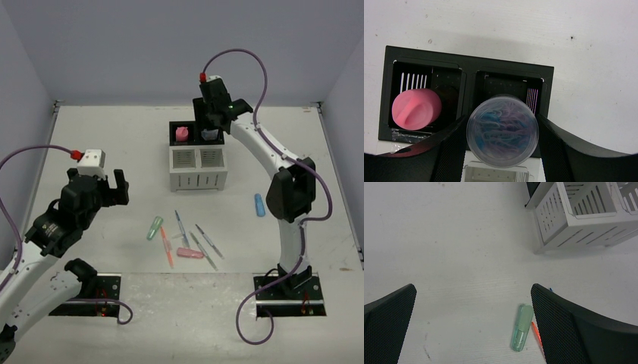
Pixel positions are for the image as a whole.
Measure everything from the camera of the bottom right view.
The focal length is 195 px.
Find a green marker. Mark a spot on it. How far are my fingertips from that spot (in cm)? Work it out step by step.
Where the fingertips would meet: pixel (471, 297), depth ≈ 14.8 cm
Green marker: pixel (520, 327), depth ≈ 34.9 cm
Forward = object depth − fingertip depth = 34.9 − 14.8 = 20.1 cm
Right of the fingertips ≈ 7.9 cm
Down from the fingertips ≈ 8.9 cm
Straight-line distance = √(forward² + right² + down²) = √(20.1² + 7.9² + 8.9²) = 23.4 cm
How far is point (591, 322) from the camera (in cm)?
7.5
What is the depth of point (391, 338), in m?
0.112
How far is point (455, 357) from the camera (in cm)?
33.4
